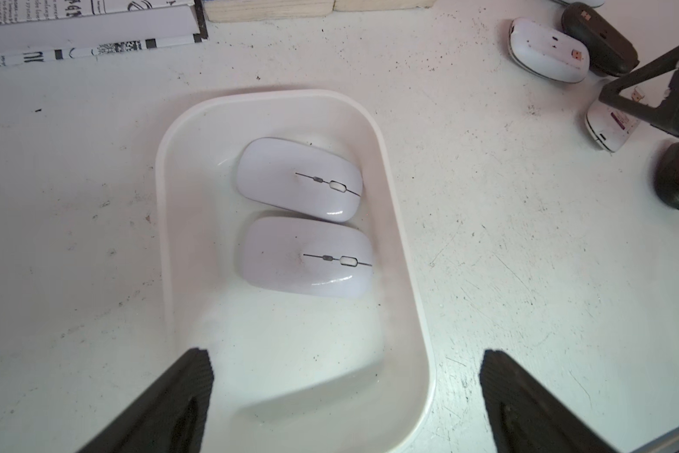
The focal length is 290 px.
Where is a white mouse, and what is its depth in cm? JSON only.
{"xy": [546, 50], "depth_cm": 34.3}
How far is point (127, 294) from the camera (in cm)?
22.9
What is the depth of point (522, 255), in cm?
30.3
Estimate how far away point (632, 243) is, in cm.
33.3
